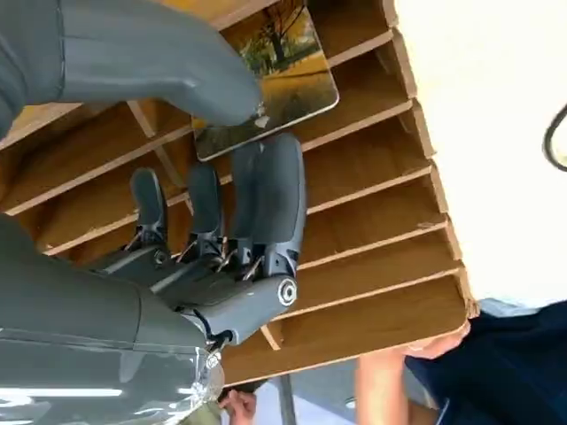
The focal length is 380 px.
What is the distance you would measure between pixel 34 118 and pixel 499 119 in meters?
0.332

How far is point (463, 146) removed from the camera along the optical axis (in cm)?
34.3

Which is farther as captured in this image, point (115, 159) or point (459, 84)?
point (459, 84)

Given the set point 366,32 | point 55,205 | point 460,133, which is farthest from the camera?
point 460,133

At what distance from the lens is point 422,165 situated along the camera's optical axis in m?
0.183

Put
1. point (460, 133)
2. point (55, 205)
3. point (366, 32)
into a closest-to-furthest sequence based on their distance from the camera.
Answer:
point (366, 32), point (55, 205), point (460, 133)

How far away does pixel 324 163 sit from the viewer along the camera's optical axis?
21.1cm

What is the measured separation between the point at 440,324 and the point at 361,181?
0.101 m

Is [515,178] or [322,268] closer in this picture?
[322,268]

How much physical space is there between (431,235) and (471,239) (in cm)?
26.9

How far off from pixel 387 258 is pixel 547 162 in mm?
241

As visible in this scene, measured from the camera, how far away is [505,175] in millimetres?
378

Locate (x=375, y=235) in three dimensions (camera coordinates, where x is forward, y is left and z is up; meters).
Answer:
(0.204, -0.047, -0.012)

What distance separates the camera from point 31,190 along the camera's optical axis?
210mm

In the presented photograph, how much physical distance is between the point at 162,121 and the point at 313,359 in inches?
6.62

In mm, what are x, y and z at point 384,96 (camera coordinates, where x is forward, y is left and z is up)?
(178, -46, 53)

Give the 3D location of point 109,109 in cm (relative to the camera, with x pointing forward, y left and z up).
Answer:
(23.7, 11.1, 6.6)

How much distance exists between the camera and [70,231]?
21.6cm

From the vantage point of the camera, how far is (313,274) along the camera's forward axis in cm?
24.2

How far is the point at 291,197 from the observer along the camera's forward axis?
0.146 meters

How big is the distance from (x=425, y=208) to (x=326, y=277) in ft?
0.232

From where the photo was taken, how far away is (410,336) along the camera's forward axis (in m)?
0.228

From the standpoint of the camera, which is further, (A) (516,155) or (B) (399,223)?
(A) (516,155)
